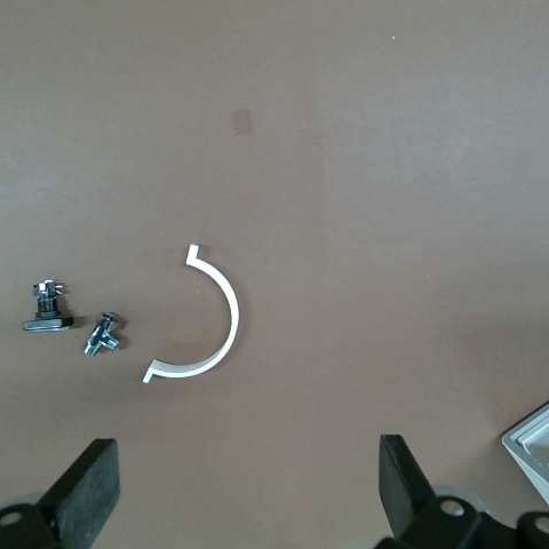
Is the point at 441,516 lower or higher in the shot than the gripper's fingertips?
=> The point at 441,516 is lower in the shot.
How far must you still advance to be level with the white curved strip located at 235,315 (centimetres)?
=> 41.8 centimetres more.
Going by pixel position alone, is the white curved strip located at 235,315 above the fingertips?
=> Yes.
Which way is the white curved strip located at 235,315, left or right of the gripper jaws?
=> Left, no doubt.
